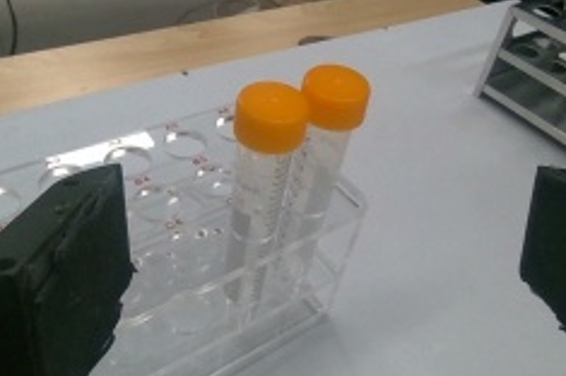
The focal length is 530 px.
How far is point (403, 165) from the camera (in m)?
0.329
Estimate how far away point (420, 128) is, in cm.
36.1
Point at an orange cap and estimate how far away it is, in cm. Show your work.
Position in the image: (338, 90)
Edge pixels: (307, 97), (367, 97)
Size in pixels = 367 - 307 = 60 px
True size ≈ 1.8 cm
Distance from the camera = focal length · true size / size in pixels = 530 · 1.8 / 60 = 15.9 cm
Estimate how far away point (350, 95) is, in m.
0.154
